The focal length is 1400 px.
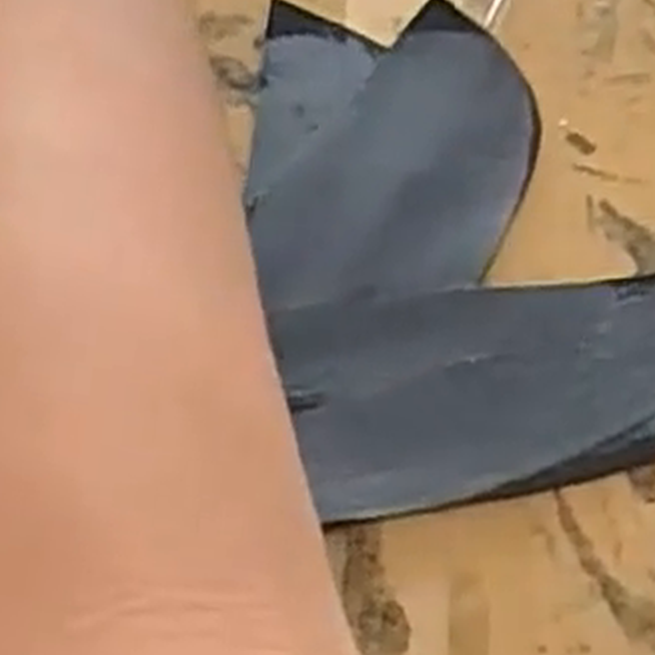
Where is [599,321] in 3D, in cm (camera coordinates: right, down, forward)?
(5.4, -0.1, 27.9)

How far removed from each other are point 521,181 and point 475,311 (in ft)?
0.136

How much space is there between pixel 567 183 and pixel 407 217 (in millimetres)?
40

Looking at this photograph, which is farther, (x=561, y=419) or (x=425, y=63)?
(x=425, y=63)

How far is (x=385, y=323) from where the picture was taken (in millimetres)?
274

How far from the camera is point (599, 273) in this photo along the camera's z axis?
0.946ft

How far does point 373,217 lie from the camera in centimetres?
29.0

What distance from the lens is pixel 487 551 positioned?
0.247m

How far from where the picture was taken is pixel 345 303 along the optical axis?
0.275m

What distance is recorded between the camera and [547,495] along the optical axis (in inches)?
10.01

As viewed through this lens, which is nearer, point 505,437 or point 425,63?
point 505,437

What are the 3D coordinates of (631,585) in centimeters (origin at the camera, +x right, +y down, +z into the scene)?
(5.2, 4.4, 24.5)

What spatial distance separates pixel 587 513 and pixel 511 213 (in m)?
0.073

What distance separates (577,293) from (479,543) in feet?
0.203

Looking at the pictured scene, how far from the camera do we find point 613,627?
0.240 m

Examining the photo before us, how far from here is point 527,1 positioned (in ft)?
1.120

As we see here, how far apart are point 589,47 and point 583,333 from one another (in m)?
0.091

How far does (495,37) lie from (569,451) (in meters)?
0.116

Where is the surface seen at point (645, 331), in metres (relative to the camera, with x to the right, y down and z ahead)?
(0.063, 0.001, 0.278)

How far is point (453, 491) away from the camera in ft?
0.835

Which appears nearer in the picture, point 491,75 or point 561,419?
point 561,419
